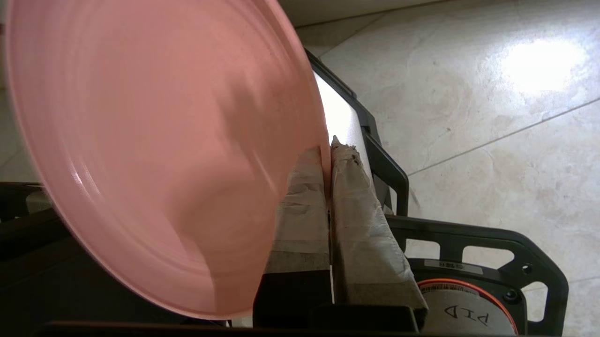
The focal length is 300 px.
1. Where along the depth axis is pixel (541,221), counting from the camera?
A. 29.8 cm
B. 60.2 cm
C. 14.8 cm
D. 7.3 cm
B
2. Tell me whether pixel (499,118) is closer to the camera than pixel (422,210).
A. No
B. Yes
B
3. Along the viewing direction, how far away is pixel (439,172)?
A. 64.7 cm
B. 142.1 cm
A
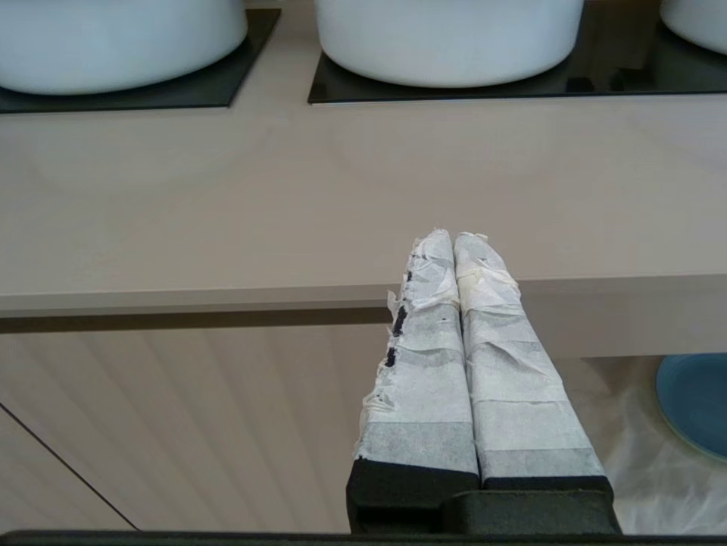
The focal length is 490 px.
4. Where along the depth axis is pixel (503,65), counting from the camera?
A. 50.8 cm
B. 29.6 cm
A
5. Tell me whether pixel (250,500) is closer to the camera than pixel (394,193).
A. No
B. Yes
A
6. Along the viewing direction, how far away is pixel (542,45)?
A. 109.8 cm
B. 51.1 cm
B
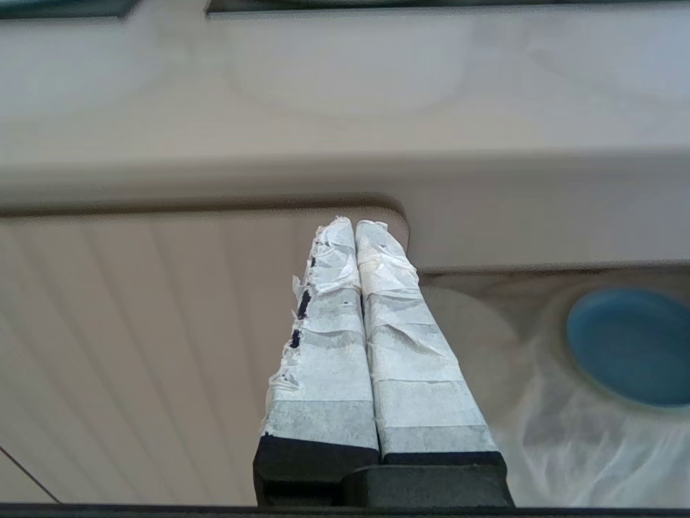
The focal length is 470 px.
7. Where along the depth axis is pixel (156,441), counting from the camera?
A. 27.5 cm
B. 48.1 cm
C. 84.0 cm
B
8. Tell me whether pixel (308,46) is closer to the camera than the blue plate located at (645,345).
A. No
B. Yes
B
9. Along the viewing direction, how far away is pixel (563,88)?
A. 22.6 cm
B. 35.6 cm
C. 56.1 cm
B
